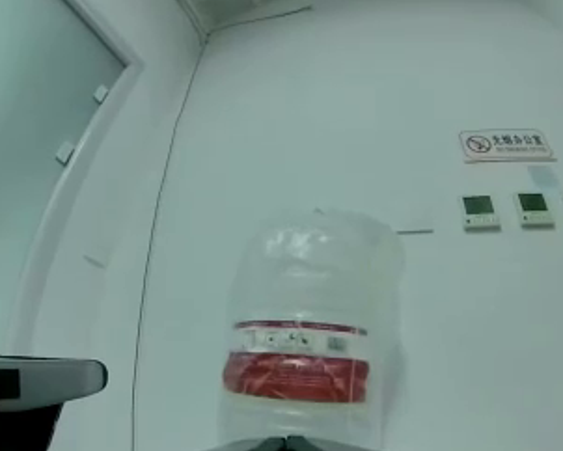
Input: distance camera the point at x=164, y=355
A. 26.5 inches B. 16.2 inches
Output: A.
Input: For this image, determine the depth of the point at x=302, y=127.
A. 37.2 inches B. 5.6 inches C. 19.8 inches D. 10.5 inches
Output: A.
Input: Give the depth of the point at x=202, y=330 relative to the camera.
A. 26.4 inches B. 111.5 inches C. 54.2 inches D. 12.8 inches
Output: A.
